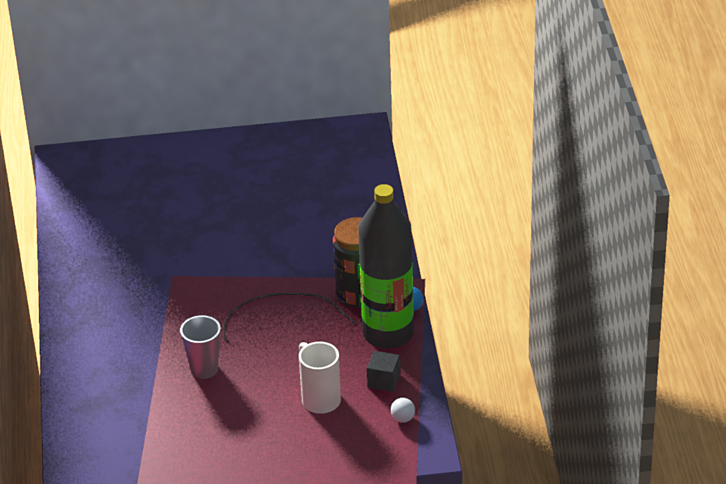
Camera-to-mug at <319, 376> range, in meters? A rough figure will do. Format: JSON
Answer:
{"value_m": 3.9}
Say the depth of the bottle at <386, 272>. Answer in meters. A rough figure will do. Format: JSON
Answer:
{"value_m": 4.0}
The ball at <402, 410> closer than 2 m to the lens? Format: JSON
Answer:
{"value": false}
